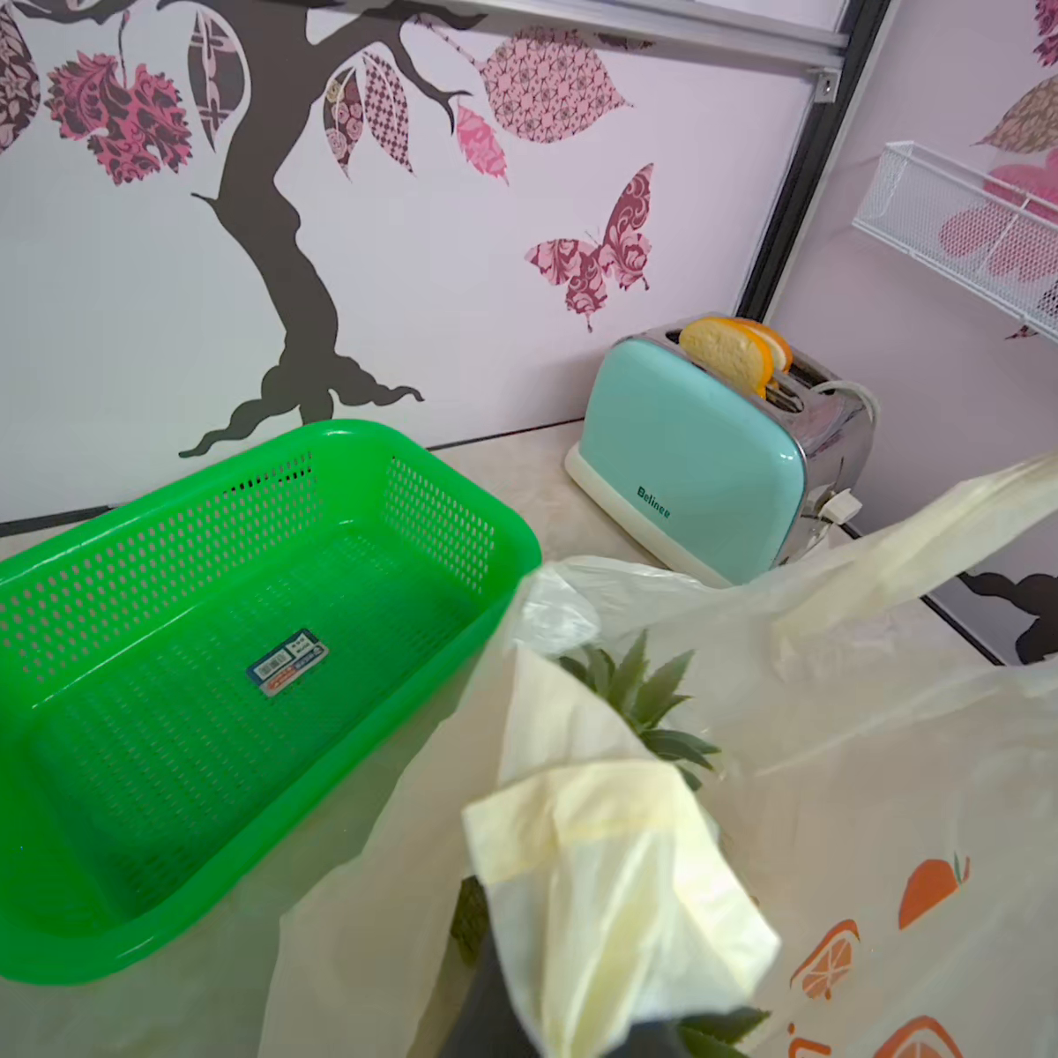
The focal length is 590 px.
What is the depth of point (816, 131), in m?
0.726
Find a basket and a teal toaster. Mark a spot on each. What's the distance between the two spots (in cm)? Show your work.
Basket: at (118, 707), depth ≈ 42.2 cm
Teal toaster: at (718, 472), depth ≈ 54.5 cm
Difference across the image ≈ 49.2 cm
Depth difference = 54.5 - 42.2 = 12.3 cm
Straight-line distance = √(difference across the image² + depth difference²) = √(49.2² + 12.3²) = 50.7 cm
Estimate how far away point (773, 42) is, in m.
0.630
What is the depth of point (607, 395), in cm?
61.7
